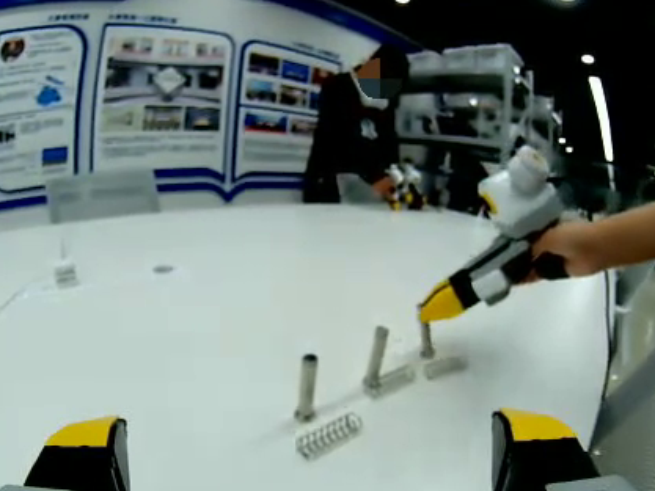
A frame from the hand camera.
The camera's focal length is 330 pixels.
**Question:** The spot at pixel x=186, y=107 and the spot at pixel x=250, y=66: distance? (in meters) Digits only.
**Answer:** 0.588

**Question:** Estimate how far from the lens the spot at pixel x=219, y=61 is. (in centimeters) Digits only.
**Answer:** 201.6

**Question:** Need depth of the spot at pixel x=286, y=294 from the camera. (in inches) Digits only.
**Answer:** 18.6

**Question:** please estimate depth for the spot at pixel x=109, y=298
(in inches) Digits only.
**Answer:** 15.0

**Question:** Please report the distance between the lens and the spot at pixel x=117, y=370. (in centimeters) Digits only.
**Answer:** 25.0

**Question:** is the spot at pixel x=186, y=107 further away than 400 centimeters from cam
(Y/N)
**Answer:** N

